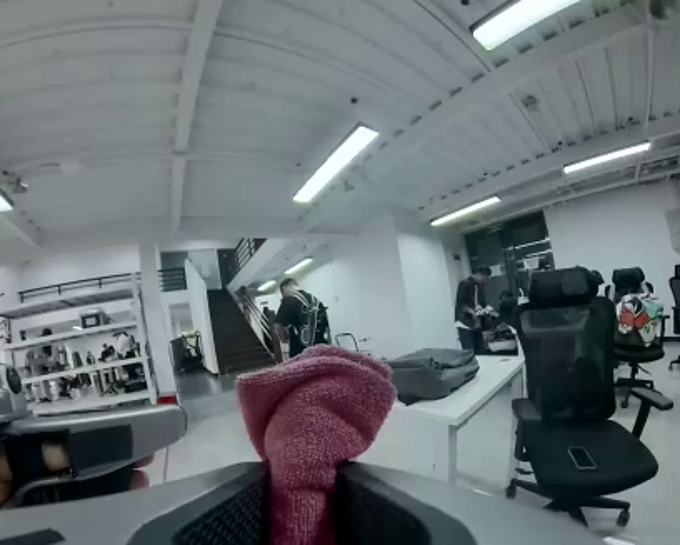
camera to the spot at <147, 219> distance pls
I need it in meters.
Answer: It's 2.996 meters away.
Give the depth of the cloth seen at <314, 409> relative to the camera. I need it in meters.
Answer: Maybe 0.083 meters.
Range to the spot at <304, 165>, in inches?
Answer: Around 116.2 inches.
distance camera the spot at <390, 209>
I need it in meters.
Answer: The spot at <390, 209> sits about 4.540 meters away.
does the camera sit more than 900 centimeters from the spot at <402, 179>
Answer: no
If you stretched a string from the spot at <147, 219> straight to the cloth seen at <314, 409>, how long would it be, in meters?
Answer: The distance is about 4.015 meters.
